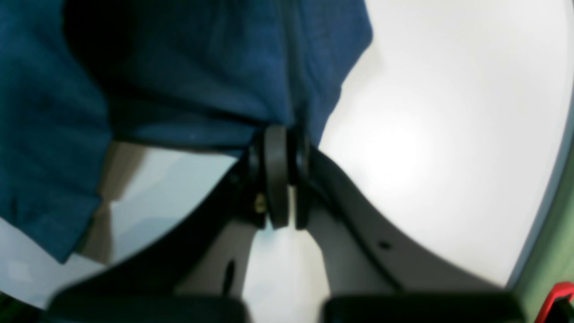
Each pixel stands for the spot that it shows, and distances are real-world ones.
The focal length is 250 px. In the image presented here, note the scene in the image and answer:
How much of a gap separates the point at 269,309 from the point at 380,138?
0.113 metres

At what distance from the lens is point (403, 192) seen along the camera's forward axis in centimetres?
12.6

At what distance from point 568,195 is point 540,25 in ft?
0.293

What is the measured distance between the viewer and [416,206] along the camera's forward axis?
0.421 ft

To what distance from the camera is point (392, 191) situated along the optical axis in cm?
12.5

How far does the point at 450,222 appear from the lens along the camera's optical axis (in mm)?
132

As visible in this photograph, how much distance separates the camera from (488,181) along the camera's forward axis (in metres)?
0.127

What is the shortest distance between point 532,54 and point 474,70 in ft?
0.093

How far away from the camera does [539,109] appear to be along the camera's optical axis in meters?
0.118

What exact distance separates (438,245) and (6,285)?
23.9 centimetres

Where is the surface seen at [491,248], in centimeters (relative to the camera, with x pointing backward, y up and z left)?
(-13.8, -4.9, -11.6)

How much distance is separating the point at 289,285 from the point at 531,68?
6.34 inches

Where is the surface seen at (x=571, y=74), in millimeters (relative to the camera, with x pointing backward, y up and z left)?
(-115, 42, -136)

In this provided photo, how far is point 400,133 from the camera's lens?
117mm

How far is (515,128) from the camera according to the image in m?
0.120

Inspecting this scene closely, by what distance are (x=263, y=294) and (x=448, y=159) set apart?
12.1 cm

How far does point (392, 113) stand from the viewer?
0.375 feet

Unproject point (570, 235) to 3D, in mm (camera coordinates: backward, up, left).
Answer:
(-137, -42, -161)
